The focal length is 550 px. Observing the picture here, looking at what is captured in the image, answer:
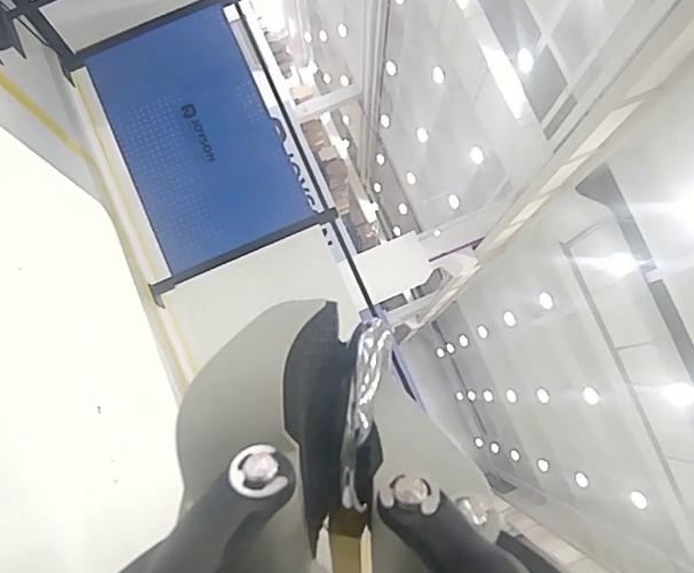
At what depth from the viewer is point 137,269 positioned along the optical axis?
3162 mm

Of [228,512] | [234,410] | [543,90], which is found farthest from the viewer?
[543,90]

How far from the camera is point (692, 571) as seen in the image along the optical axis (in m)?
5.031

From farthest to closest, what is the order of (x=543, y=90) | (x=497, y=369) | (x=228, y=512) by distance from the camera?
1. (x=497, y=369)
2. (x=543, y=90)
3. (x=228, y=512)

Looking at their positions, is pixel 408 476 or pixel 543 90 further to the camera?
pixel 543 90

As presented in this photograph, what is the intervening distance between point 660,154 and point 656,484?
3193 mm

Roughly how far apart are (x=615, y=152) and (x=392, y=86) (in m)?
2.696

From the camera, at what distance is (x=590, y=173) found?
522.2cm

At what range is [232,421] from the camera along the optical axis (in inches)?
4.01

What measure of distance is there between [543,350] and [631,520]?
2138 mm

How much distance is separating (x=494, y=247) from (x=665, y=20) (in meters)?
2.768

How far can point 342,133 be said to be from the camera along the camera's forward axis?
6689mm

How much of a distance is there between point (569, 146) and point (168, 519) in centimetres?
495.6

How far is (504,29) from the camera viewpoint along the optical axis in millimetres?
5037

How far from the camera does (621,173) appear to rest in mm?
5004

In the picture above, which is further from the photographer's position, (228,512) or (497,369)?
(497,369)

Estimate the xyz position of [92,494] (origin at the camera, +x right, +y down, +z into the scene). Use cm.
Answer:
(-18.9, 15.3, 38.7)

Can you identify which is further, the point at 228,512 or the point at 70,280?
the point at 70,280

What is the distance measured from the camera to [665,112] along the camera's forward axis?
4515 millimetres

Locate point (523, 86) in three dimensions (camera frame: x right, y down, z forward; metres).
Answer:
(1.580, -1.785, 5.100)

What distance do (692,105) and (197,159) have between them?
3.752 meters

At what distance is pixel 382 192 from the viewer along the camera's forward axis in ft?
22.457

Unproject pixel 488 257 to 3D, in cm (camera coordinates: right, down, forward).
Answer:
(168.5, -33.4, 657.0)
